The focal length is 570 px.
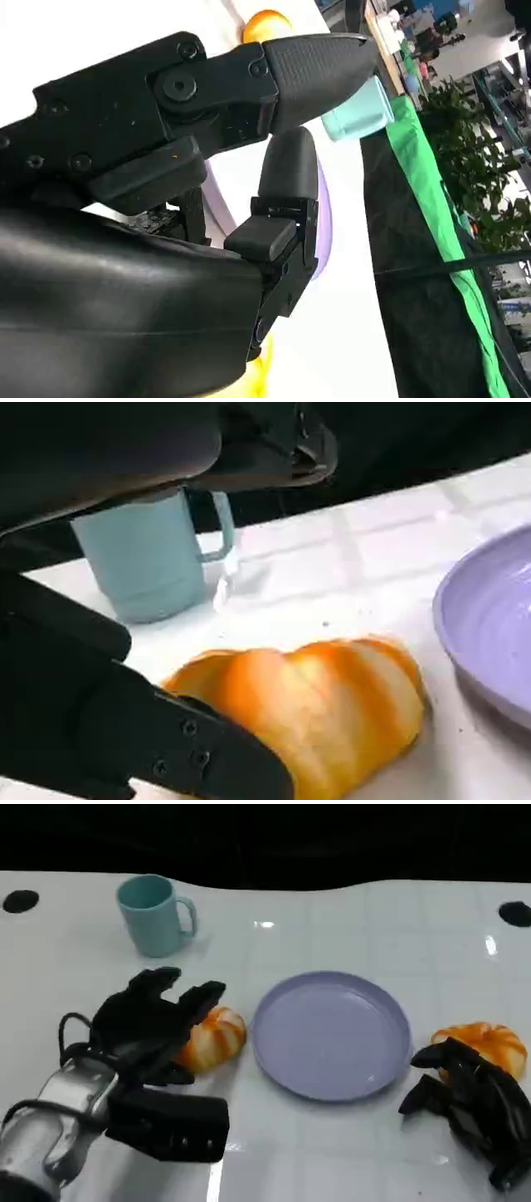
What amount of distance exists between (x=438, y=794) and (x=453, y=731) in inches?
1.28

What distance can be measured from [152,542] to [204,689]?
191 mm

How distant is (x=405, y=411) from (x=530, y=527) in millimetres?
451

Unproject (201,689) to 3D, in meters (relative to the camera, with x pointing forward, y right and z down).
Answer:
(0.183, -0.021, 0.029)

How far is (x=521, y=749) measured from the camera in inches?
7.74

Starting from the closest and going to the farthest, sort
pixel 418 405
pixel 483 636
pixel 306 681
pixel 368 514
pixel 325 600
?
pixel 306 681 → pixel 483 636 → pixel 325 600 → pixel 368 514 → pixel 418 405

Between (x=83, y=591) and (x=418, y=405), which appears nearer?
(x=83, y=591)

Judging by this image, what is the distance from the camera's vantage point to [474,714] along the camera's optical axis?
21.8cm

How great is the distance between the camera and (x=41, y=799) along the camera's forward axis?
23.4 cm

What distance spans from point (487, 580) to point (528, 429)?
1.683ft

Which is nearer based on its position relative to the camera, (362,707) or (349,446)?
(362,707)

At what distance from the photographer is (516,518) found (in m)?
0.390

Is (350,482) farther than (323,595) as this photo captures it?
Yes

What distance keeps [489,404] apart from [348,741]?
61.1cm

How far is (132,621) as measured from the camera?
0.381 meters

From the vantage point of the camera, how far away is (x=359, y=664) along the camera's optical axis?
0.196m

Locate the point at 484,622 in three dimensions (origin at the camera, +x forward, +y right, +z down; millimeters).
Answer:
(247, 93, 10)

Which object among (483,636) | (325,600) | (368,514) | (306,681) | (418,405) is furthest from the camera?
(418,405)

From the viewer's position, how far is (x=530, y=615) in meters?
0.253

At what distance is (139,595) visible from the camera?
0.365 metres

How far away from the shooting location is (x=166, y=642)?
345 millimetres

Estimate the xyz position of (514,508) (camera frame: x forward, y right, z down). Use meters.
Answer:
(0.407, 0.174, -0.065)

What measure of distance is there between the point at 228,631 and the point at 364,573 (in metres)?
0.097
